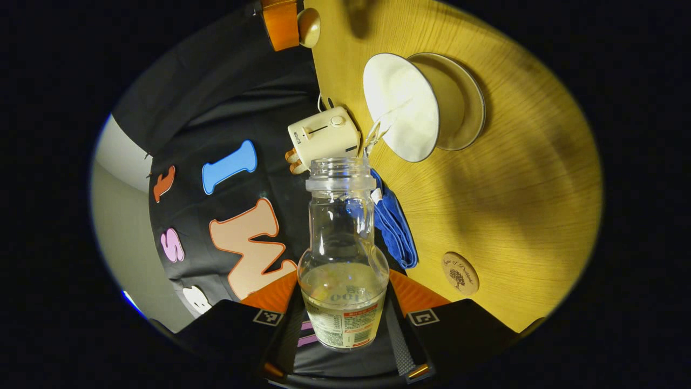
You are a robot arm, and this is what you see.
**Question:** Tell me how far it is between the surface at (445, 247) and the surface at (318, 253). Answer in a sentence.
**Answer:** They're about 24.2 centimetres apart.

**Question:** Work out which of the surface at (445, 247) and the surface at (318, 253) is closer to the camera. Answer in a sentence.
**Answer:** The surface at (318, 253) is in front.

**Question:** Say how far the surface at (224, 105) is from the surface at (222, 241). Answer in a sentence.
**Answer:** It's about 69.1 centimetres.

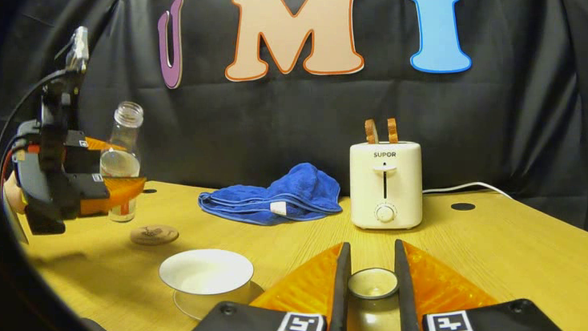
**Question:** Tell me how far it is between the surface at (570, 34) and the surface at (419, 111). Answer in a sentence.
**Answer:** They're about 57.2 centimetres apart.

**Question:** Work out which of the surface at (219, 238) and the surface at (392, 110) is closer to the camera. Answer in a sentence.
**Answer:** The surface at (219, 238) is in front.

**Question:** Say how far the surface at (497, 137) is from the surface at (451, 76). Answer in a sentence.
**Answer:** It's about 23.0 centimetres.

